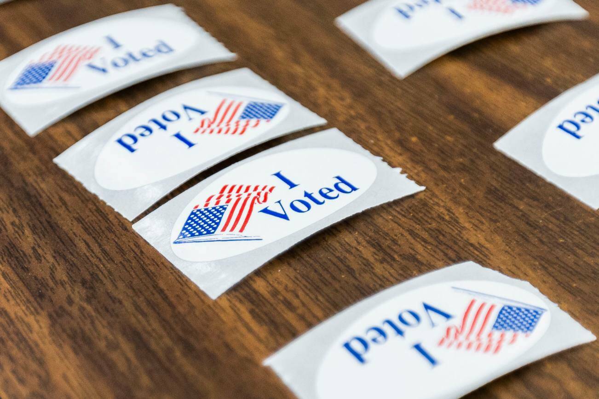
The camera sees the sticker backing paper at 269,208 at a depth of 22.5 centimetres.
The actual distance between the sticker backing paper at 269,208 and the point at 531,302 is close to 5.5 centimetres.
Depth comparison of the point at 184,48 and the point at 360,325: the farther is the point at 184,48.
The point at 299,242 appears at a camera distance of 22.2 centimetres.
